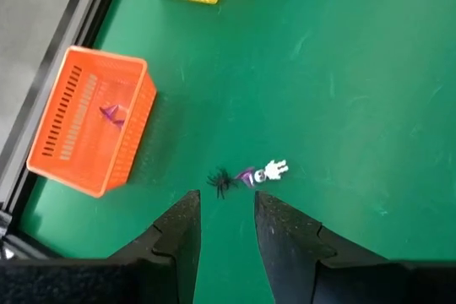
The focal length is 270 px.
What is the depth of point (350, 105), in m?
0.28
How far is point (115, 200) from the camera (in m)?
0.34
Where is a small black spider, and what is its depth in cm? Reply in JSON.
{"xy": [220, 181], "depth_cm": 30.4}
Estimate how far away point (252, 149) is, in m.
0.30
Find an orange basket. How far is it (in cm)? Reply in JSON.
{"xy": [96, 112], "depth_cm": 36.0}
